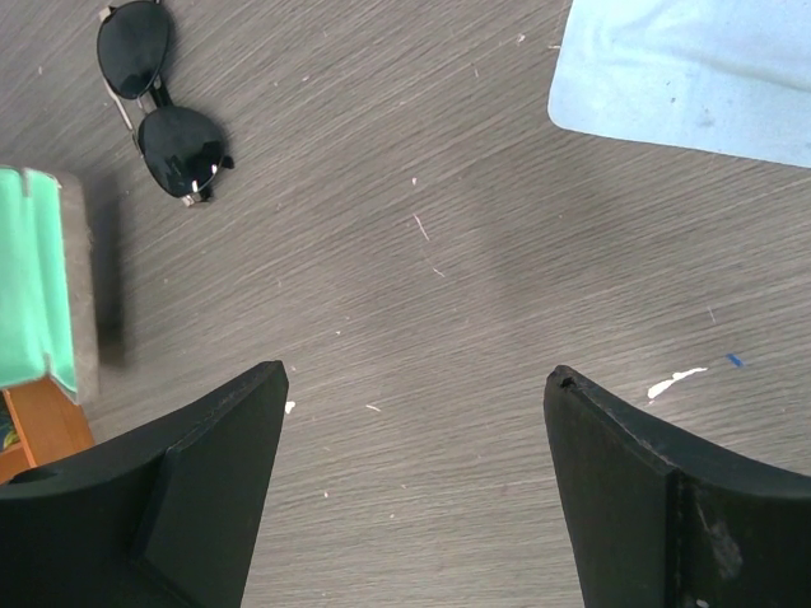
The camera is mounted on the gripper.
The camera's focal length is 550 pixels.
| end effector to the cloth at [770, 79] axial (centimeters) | 13 |
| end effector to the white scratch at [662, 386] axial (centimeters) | 6 |
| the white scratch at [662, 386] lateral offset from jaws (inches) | right 5 |
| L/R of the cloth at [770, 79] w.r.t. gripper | right |
